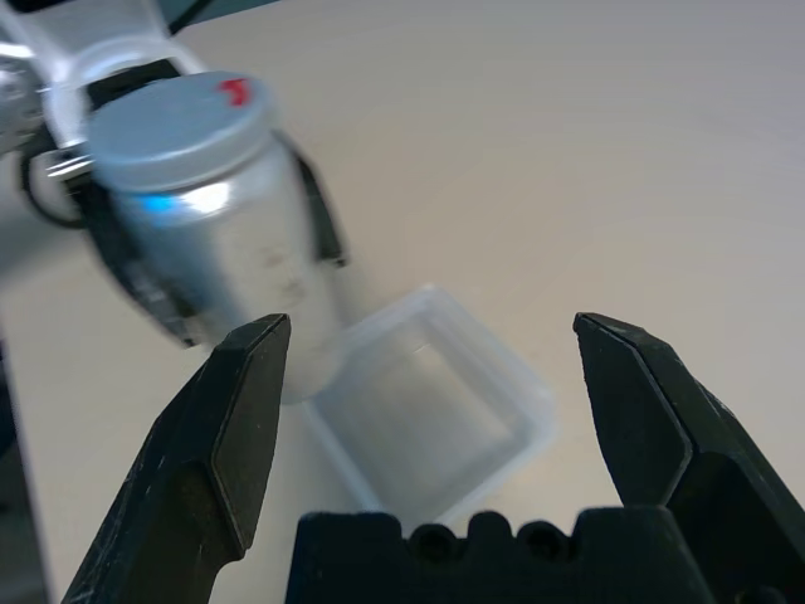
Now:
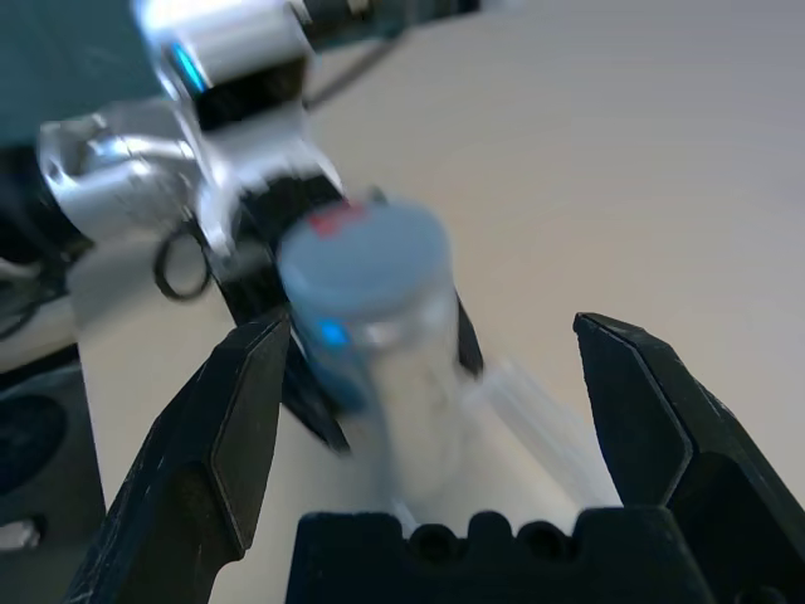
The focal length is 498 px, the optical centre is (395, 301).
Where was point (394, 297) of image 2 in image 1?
[224, 149]
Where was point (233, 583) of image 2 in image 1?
hidden
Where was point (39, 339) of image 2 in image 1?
out of view
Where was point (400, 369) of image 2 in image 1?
[253, 236]
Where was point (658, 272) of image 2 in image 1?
[585, 191]
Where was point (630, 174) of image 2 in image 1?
[563, 101]
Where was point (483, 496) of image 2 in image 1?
[404, 406]
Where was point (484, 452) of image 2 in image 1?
[407, 366]
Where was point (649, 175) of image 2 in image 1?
[582, 102]
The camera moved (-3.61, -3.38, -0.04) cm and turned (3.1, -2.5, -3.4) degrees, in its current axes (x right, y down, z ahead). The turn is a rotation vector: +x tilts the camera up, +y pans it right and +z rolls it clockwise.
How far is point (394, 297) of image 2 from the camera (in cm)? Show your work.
Match in image 1: (224, 149)
Lens distortion: small
Without the rotation = (224, 149) rotated by (-3.1, 2.5, 3.4) degrees = (259, 171)
Parallax in x = 259 − 394 = -135 px
Pixels from centre = 259 − 395 = -136 px
Depth = (focal length × move right − pixels from centre × move ahead) ÷ parallax = (498 × (-3.61) − (-136) × (-0.04)) ÷ (-135) = (-1797.78 − 5.44) ÷ (-135) = -1803.22 ÷ (-135) = 13.4 cm
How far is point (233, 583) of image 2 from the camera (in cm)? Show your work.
Match in image 1: hidden, so can't triangulate
Estimated depth ≈ 24.9 cm
